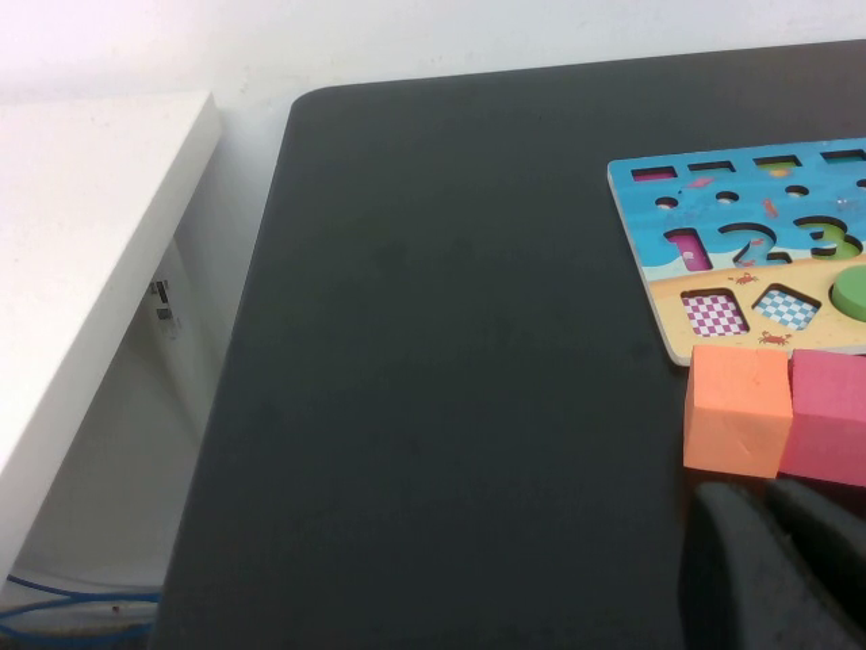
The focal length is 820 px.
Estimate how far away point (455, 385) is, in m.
0.371
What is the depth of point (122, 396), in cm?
80.9
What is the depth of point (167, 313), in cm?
72.4
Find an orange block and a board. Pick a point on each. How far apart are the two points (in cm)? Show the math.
Orange block: pixel (738, 398), depth ≈ 30.3 cm
Board: pixel (744, 236), depth ≈ 43.2 cm
Gap in the image plane ≈ 9.0 cm
Depth gap = 43.2 − 30.3 = 12.9 cm
Total distance = √(gap in the image plane² + depth gap²) = √(9.0² + 12.9²) = 15.7 cm
